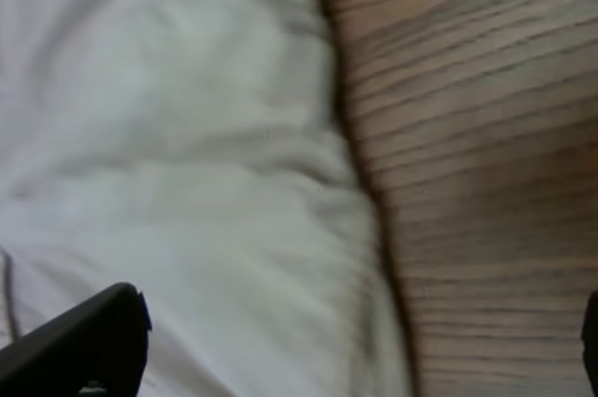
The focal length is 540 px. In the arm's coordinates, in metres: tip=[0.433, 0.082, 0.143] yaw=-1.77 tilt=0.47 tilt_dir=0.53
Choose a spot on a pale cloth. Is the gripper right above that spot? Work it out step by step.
Pale cloth: at (89, 142)
Where the gripper would land: (477, 171)
Offset right in the image ≈ -0.220 m
Offset up in the image ≈ 0.002 m
Image right, in the arm's axes = (cos(yaw), sin(yaw)) = (cos(-1.77), sin(-1.77)) = (-0.198, -0.980)
Image up, in the arm's axes = (-sin(yaw), cos(yaw)) = (0.980, -0.198)
Move = offset right × image right + offset up × image up = -0.220 × (-0.198, -0.980) + 0.002 × (0.980, -0.198) = (0.046, 0.215) m
Target = tip + move = (0.433, 0.082) + (0.046, 0.215) = (0.479, 0.297) m
Distance to move = √(0.046² + 0.215²) = 0.220 m
Lined up (within 0.02 m)? 0.220 ≥ 0.02, so no
